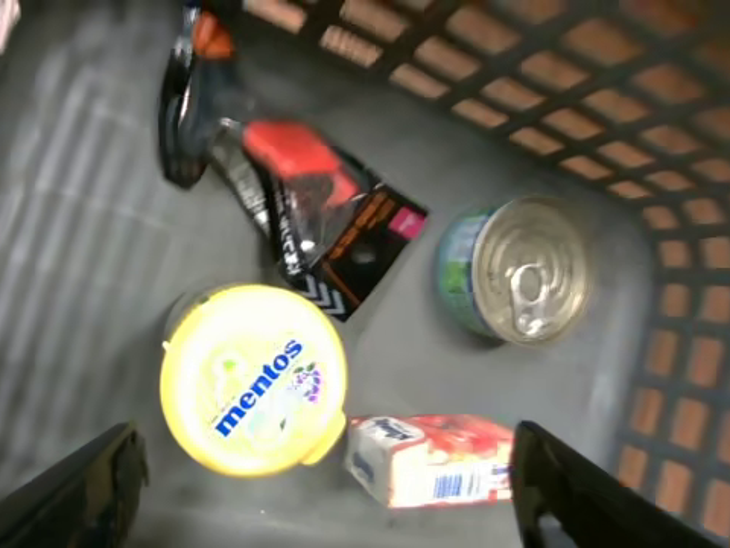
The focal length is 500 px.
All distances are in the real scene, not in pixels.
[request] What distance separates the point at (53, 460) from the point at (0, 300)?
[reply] 71 mm
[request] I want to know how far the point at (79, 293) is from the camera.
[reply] 200 mm
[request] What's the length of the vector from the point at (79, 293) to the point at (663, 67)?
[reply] 246 mm
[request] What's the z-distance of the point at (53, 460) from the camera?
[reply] 197 mm
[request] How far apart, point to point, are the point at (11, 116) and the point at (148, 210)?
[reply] 62 mm
